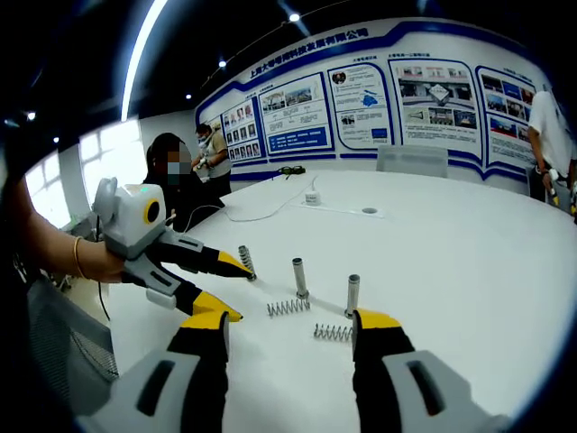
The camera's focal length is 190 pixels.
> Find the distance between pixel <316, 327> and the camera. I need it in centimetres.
approx. 18 centimetres
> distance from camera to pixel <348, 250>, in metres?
approx. 0.32 metres
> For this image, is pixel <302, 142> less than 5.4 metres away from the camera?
yep
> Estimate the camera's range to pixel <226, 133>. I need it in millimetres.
approx. 3369 millimetres
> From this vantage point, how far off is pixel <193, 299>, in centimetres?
approx. 15 centimetres
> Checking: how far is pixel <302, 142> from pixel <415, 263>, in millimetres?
approx. 2529 millimetres
